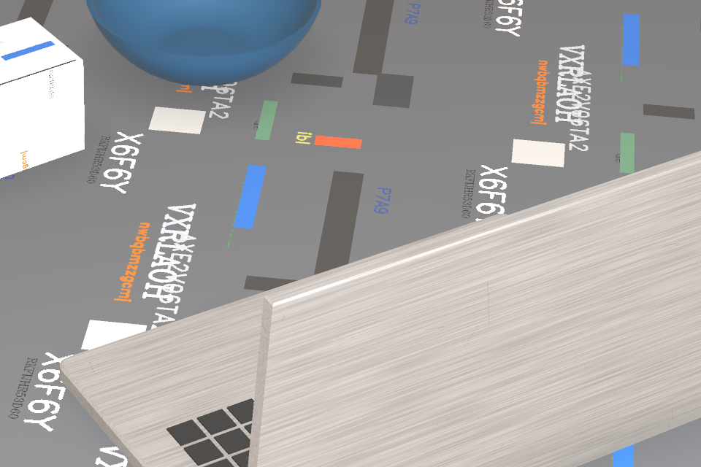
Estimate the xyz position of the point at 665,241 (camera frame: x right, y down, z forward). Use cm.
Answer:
(16.3, 0.4, 132.2)

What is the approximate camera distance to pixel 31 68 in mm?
1595

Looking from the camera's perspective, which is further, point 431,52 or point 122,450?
point 431,52

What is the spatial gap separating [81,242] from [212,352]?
0.148 m

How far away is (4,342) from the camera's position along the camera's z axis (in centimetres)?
147.7

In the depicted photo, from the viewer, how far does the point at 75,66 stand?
1.606 meters

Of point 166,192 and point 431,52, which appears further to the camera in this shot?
point 431,52

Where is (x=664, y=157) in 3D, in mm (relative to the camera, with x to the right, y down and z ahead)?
(204, -49, 1668)

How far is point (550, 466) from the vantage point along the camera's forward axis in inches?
54.72

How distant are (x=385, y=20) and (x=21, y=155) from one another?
1.025 feet

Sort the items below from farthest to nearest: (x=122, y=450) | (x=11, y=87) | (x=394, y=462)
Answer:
(x=11, y=87) → (x=122, y=450) → (x=394, y=462)

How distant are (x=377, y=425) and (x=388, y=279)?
9.9cm

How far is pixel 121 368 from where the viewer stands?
4.732ft

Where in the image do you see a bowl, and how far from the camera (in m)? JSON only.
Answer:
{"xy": [204, 36], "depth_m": 1.762}

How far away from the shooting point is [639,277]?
4.360 ft

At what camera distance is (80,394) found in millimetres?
1427

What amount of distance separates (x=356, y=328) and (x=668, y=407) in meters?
0.265

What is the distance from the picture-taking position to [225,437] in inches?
54.93
